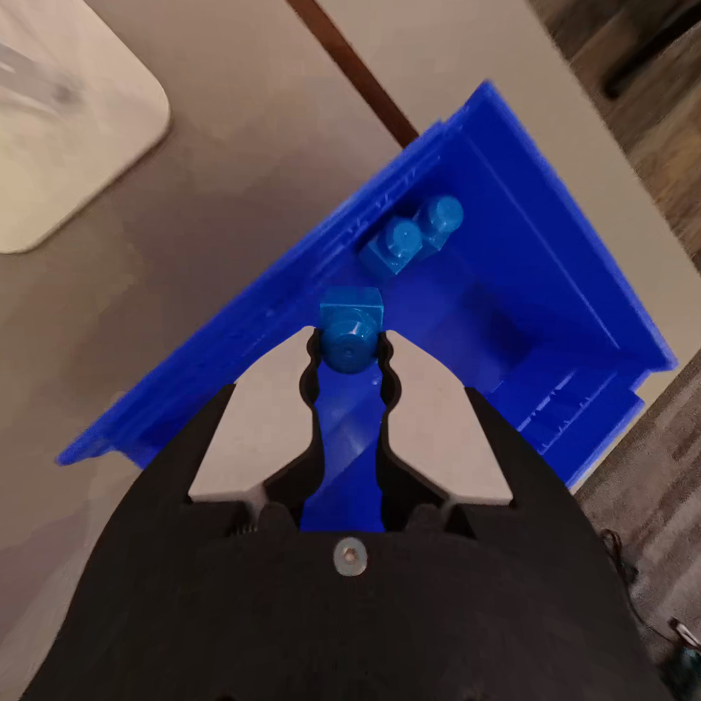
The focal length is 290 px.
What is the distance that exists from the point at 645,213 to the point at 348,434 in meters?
0.376

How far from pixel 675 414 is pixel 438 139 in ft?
6.328

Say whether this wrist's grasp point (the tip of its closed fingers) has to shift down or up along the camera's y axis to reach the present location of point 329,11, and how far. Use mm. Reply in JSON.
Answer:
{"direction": "up", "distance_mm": 262}

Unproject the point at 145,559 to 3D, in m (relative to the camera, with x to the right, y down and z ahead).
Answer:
(-0.037, 0.038, 0.053)

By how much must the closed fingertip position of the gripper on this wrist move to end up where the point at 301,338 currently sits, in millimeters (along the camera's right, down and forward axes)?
(-20, 3, -27)

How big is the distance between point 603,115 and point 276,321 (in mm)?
1708

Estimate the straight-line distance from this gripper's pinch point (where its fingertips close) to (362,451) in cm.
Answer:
15.2

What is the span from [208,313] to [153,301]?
1.58 inches

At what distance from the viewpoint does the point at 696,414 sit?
1386 millimetres

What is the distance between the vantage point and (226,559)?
50mm

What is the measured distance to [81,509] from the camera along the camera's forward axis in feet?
0.738

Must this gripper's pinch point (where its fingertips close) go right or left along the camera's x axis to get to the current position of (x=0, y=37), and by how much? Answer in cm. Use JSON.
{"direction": "left", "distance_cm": 22.5}

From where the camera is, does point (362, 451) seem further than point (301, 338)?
Yes

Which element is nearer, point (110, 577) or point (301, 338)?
point (110, 577)

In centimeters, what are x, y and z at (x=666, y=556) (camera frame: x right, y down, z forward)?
(152.6, 99.7, 142.1)

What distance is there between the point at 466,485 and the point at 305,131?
27.5cm

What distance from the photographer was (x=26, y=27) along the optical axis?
19.5 centimetres

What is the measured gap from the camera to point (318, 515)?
25.6 centimetres

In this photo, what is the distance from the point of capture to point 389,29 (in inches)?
9.58

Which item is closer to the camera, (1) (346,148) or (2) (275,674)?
(2) (275,674)

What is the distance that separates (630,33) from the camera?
1175mm

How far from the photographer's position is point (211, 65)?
0.221 m

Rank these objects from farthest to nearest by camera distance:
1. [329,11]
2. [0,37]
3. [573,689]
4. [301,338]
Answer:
[329,11] > [0,37] > [301,338] > [573,689]

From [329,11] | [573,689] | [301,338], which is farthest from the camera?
[329,11]

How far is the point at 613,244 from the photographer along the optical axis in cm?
29.8

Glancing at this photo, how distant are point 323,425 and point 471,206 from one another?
20.9cm

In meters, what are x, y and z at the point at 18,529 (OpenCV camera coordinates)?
(-0.246, 0.133, 0.218)
